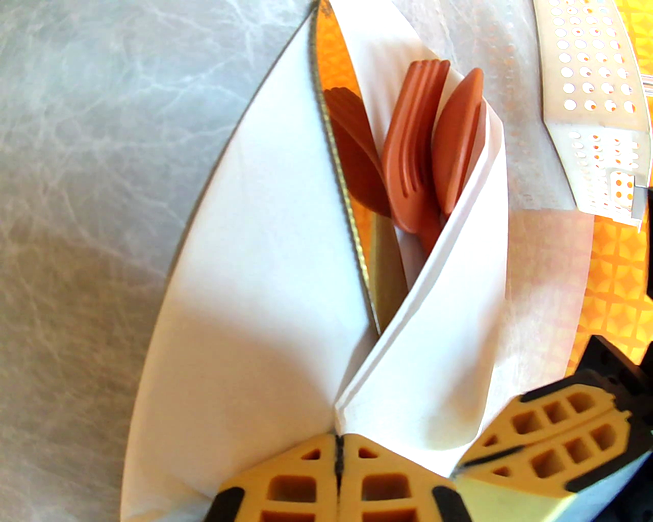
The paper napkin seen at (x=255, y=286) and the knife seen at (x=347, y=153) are 4 cm apart.
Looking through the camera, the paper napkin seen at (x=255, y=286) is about 7 cm away.
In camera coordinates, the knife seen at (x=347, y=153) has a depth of 7 cm.
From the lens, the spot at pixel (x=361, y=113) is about 7 cm away.
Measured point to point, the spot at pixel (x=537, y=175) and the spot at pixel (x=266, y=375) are 20 cm apart.
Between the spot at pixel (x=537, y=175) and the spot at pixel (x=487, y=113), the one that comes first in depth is the spot at pixel (x=487, y=113).
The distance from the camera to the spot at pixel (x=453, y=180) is 8 cm.
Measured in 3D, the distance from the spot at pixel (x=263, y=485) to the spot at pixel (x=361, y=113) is 9 cm.
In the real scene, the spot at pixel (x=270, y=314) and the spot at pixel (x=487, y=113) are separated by 8 cm, point to point.
